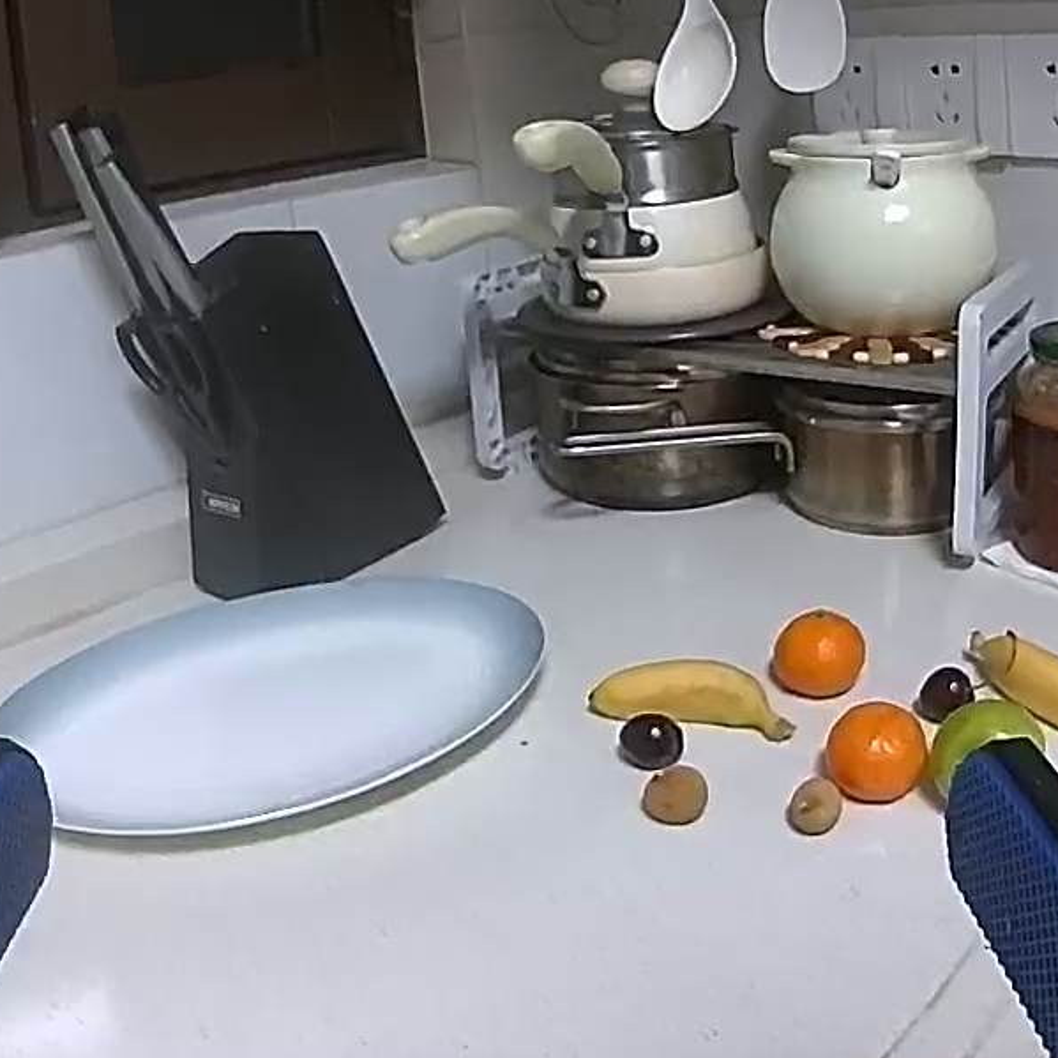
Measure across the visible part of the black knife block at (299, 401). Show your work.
Actual span ≈ 14.1 cm
Edges: (186, 453), (379, 365)
Span in pixels = √((379 - 186)² + (453 - 365)²) = 212 px
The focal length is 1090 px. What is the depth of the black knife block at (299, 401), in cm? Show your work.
Depth = focal length × actual span / span in pixels = 1090 × 14.1 / 212 = 72.5 cm
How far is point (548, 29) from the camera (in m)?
0.895
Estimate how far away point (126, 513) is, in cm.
72.7
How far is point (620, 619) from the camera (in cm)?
64.4
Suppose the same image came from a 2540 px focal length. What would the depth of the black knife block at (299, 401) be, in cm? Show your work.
Depth = focal length × actual span / span in pixels = 2540 × 14.1 / 212 = 168.9 cm
